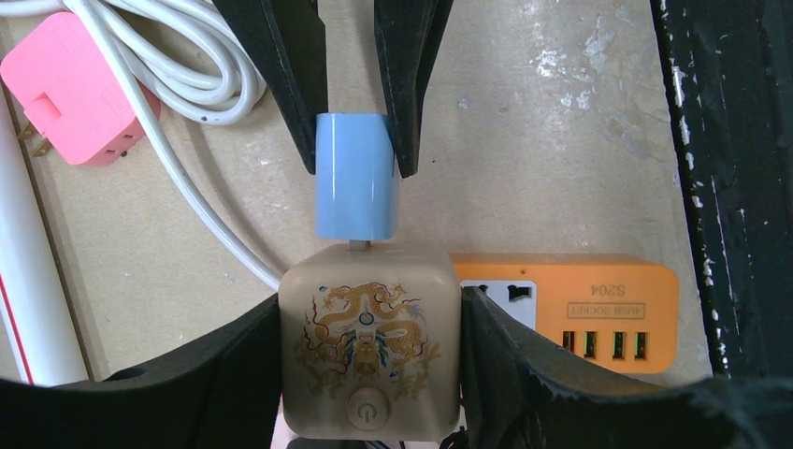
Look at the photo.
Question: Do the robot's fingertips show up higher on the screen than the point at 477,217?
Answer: No.

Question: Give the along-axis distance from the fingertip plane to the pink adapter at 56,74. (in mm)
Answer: It's 108 millimetres.

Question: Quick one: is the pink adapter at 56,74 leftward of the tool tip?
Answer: yes

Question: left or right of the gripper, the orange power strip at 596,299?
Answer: Right.

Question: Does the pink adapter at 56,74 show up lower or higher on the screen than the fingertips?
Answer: In the camera image, the pink adapter at 56,74 appears higher than the fingertips.

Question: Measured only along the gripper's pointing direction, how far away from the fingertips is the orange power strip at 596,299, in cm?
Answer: 1.2 centimetres.

